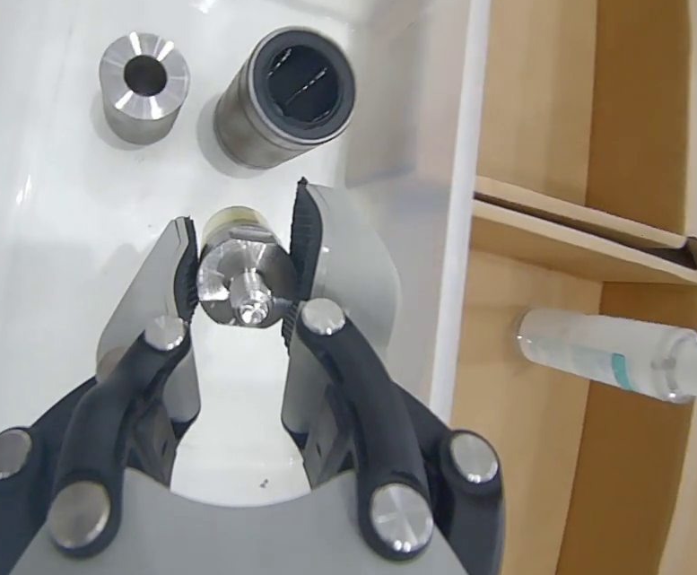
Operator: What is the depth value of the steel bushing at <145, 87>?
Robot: 16.7 centimetres
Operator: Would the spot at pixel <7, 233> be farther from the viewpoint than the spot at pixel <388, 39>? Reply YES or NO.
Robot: NO
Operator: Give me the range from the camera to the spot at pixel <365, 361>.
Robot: 8.6 centimetres
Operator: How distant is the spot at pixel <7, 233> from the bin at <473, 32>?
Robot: 23.5 centimetres
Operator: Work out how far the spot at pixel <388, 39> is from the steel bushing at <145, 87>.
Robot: 13.8 centimetres
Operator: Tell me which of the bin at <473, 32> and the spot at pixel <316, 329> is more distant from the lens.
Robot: the bin at <473, 32>
